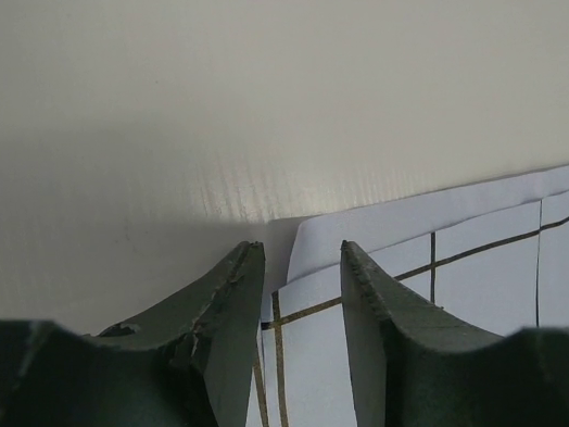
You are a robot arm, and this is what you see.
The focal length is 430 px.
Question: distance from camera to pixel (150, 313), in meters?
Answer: 0.086 meters

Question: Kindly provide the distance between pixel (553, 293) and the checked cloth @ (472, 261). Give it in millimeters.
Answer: 78 millimeters

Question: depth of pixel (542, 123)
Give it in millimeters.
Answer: 232 millimeters

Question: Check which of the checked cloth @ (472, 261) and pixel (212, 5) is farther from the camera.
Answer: The checked cloth @ (472, 261)

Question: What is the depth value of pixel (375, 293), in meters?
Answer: 0.095 meters

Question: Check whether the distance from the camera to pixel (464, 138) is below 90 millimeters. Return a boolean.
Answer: False

